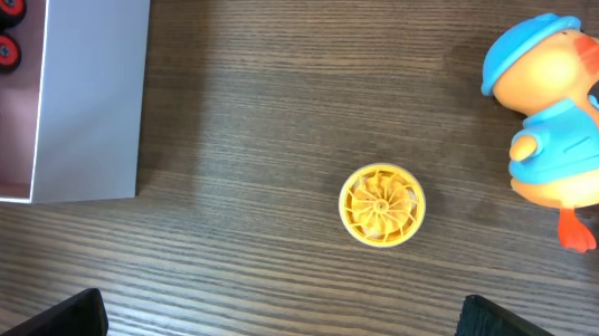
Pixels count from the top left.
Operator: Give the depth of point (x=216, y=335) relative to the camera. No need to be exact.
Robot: 26 centimetres
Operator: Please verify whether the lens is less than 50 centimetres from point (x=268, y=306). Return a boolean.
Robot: True
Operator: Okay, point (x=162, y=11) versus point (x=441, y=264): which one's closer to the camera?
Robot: Point (x=441, y=264)
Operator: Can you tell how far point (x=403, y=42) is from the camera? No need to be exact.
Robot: 25 centimetres
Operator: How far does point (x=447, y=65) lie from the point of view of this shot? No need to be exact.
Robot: 24 centimetres
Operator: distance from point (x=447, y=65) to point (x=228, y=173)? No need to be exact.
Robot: 17 centimetres
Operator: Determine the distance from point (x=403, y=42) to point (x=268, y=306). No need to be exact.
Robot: 21 centimetres
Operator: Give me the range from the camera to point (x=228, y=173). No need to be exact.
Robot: 27 centimetres
